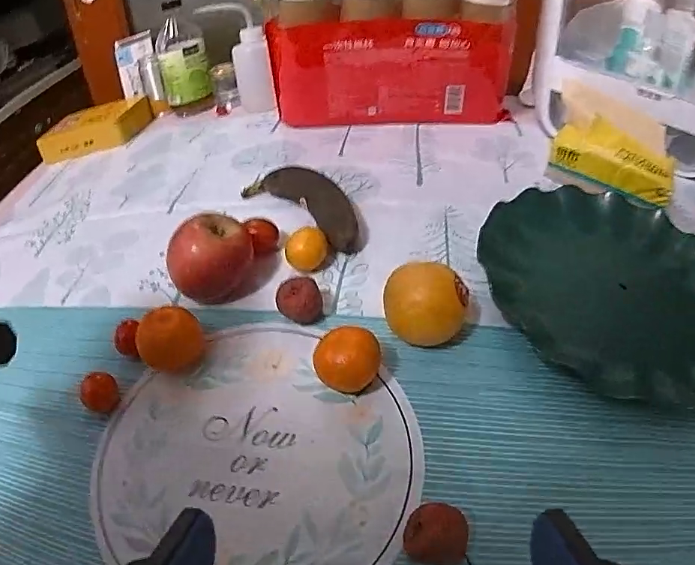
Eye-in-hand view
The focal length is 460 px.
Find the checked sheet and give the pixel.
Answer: can't see any checked sheet
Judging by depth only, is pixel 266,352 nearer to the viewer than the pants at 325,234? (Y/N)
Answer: can't see any pants
Locate the dark banana with one point.
Answer: 323,208
Based on this photo, what's the distance between pixel 393,110 and pixel 620,59 (inches)? No need to be exact.
Answer: 12 inches
Depth reading at the yellow box at 94,129 (inches)? No need to be exact.
Answer: 24 inches
Judging from the image, how far is pixel 473,397 from the empty dark green plate at 619,300 (inches)? No need to be exact.
Answer: 6 inches
